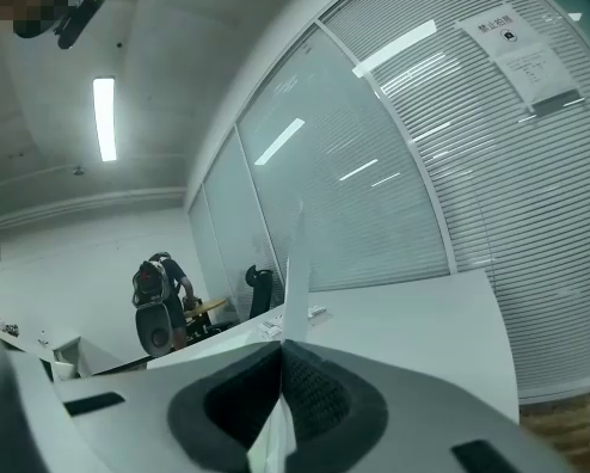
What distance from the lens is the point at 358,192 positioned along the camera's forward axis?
0.876 meters

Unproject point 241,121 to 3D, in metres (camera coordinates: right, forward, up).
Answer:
(-0.468, 1.484, 1.067)

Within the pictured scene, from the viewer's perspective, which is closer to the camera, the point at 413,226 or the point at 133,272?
the point at 413,226

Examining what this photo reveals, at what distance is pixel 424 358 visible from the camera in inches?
10.08

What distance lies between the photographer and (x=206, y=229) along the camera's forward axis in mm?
2422

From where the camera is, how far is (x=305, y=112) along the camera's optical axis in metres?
1.015

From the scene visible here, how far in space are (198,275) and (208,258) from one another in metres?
0.651

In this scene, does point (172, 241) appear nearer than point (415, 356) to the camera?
No

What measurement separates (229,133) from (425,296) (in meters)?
1.983

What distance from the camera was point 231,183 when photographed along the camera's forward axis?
173.5cm

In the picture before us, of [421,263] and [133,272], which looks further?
[133,272]

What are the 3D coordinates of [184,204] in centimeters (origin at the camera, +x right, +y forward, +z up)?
(-206.8, 305.2, 63.4)

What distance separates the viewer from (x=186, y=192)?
2.859 metres

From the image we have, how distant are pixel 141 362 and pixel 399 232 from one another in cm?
369.7

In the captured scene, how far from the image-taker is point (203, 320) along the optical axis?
2.191 meters

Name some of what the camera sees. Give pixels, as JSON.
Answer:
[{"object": "sheet", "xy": [294, 268]}]

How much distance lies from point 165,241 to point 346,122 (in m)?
3.207

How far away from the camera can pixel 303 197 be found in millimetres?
1127
